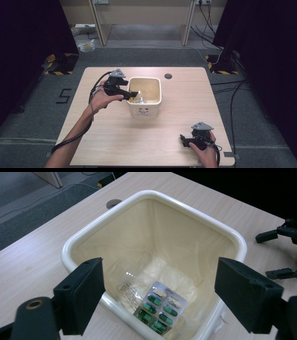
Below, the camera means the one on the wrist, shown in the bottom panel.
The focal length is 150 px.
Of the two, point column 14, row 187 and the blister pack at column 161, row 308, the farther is point column 14, row 187.
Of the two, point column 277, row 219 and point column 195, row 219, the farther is point column 277, row 219.
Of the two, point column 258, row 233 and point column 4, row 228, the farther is point column 4, row 228.
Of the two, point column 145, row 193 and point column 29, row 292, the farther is point column 29, row 292.
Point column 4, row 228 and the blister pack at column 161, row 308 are 1.521 m apart.
